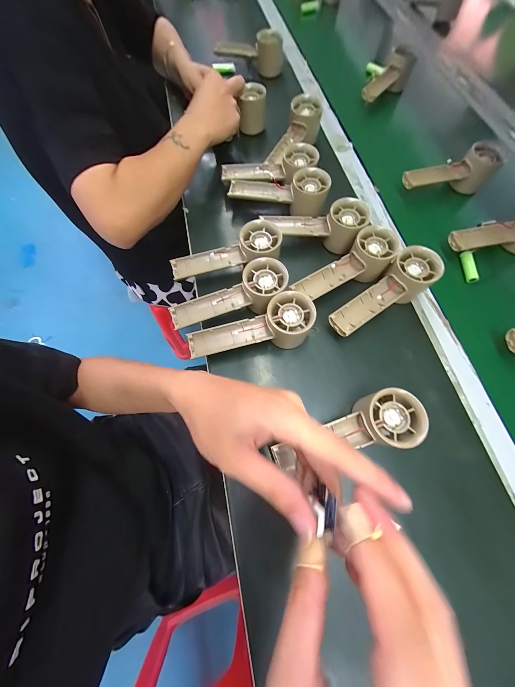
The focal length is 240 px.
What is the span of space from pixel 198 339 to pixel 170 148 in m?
0.276

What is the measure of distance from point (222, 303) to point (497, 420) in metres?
0.372

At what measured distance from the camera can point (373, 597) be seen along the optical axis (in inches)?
3.57

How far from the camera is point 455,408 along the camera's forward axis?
0.294 m

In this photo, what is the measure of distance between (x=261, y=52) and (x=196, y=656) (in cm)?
154.9

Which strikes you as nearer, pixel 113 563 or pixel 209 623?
pixel 113 563

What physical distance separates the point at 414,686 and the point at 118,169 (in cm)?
43.8

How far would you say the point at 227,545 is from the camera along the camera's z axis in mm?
404

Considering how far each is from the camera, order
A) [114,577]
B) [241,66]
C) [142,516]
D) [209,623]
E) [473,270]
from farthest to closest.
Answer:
[209,623] → [241,66] → [473,270] → [142,516] → [114,577]

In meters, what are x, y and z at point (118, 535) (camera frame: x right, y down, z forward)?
(-0.172, 0.237, 0.291)

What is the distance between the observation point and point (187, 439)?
423mm

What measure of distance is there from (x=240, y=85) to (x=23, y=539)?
0.650 meters

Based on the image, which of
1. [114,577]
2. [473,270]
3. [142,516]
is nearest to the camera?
[114,577]

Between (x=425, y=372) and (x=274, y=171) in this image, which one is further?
(x=274, y=171)

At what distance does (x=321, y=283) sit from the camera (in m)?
0.330

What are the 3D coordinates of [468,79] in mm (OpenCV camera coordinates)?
(517, -646, 575)

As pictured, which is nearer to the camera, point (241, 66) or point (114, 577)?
point (114, 577)

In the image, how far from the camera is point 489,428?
0.285 meters

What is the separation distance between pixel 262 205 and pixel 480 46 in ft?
4.743

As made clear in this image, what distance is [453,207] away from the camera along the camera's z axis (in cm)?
46.6

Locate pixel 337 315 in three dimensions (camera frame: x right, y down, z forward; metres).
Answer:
(0.105, -0.037, 0.308)

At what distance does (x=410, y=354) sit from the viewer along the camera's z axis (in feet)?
1.044

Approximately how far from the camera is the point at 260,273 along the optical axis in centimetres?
30.6
